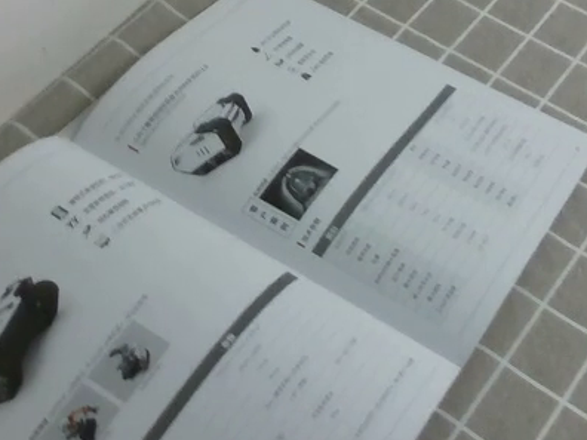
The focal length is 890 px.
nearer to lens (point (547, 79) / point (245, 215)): point (245, 215)
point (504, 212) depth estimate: 57 centimetres
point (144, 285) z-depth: 51 centimetres
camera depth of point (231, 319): 50 centimetres
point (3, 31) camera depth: 55 centimetres
